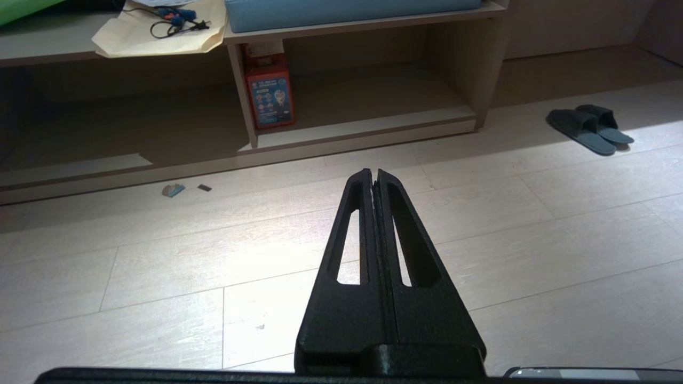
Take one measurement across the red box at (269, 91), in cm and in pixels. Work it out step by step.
Actual size ≈ 19.2 cm
Edges: (265, 67), (276, 126)
Size in the image = √((276 - 265)² + (126 - 67)²) = 60 px
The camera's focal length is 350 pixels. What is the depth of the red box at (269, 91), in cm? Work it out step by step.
Distance = focal length · actual size / size in the image = 350 · 19.2 / 60 = 112.0 cm
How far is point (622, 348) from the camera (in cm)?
72.7
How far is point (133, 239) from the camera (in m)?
0.954
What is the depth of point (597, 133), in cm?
124.6
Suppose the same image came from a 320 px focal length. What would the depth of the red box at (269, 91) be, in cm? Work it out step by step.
Distance = focal length · actual size / size in the image = 320 · 19.2 / 60 = 102.4 cm
